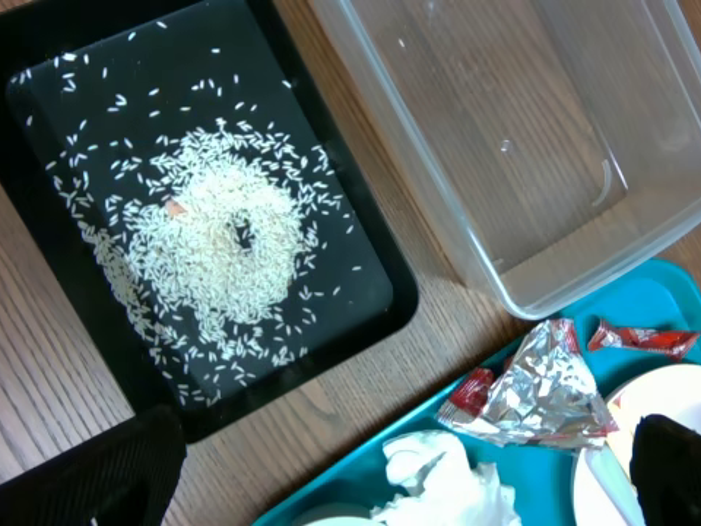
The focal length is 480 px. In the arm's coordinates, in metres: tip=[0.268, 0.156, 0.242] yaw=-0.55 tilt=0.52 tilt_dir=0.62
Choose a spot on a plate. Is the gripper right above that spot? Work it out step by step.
Plate: at (665, 392)
Spot straight below the gripper: (330, 319)
Gap right in the image ≈ 0.257 m
Gap up in the image ≈ -0.058 m
Image right, in the arm's axes = (cos(yaw), sin(yaw)) = (cos(-0.55), sin(-0.55)) = (0.853, -0.523)
Image up, in the arm's axes = (-sin(yaw), cos(yaw)) = (0.523, 0.853)
Move = gap right * image right + gap up * image up = 0.257 * (0.853, -0.523) + (-0.058) * (0.523, 0.853) = (0.189, -0.184) m
New position = tip + move = (0.268, 0.156) + (0.189, -0.184) = (0.457, -0.028) m
Distance to move = sqrt(0.189^2 + (-0.184)^2) = 0.264 m
Lined up (within 0.02 m)? 0.264 >= 0.02, so no
